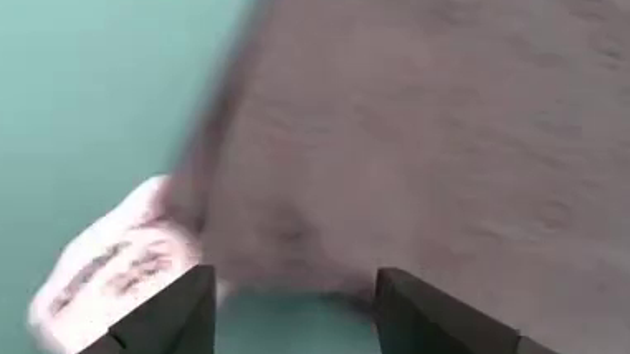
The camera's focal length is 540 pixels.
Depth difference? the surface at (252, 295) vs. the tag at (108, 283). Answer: My estimate is 2.1 centimetres.
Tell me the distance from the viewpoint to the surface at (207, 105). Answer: 17.3 centimetres or so.
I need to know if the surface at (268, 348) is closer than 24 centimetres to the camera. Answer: yep
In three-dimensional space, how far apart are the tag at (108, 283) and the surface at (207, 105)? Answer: Straight line: 6.8 centimetres.
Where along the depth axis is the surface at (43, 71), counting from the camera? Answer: Maybe 15.6 centimetres.
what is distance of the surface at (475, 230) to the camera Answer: That's 17.0 centimetres.
